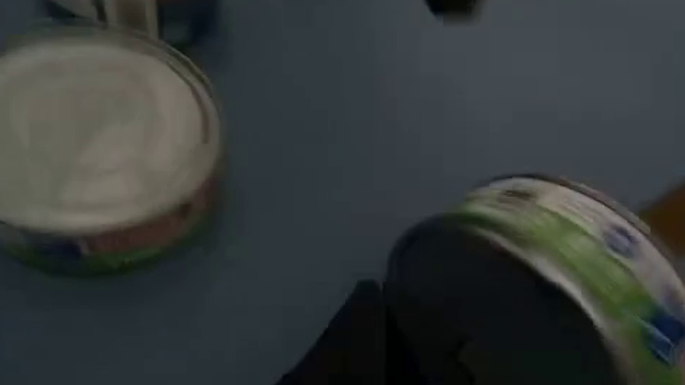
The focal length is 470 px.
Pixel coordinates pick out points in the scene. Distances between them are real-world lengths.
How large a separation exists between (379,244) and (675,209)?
0.104 m

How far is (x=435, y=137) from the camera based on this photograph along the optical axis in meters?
0.242

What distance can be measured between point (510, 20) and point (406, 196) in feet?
0.594

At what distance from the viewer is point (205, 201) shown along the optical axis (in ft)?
0.543

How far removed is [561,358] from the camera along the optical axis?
10.0 cm

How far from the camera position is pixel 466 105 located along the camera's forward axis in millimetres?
263

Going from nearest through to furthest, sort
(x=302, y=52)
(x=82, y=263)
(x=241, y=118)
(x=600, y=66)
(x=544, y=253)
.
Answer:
1. (x=544, y=253)
2. (x=82, y=263)
3. (x=241, y=118)
4. (x=302, y=52)
5. (x=600, y=66)

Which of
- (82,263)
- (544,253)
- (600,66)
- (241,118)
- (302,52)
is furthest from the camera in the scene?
(600,66)

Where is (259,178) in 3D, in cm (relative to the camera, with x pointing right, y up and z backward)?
(-3.5, 0.6, -19.8)

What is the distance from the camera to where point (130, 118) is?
153 millimetres

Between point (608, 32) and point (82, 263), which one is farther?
point (608, 32)

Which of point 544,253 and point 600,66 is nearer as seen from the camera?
point 544,253

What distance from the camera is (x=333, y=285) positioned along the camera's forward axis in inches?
7.11

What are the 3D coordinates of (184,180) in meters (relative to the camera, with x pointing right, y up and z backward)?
(-0.050, 0.004, -0.148)

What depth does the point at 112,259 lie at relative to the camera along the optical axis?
0.145 metres

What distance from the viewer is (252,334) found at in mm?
162

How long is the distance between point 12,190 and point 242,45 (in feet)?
0.457

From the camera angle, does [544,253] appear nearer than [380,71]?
Yes

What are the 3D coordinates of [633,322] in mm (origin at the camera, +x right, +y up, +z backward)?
(63, -28, -99)

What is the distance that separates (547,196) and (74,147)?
0.137m

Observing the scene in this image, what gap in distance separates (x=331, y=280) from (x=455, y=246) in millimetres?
78

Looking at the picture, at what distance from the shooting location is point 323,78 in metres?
0.242
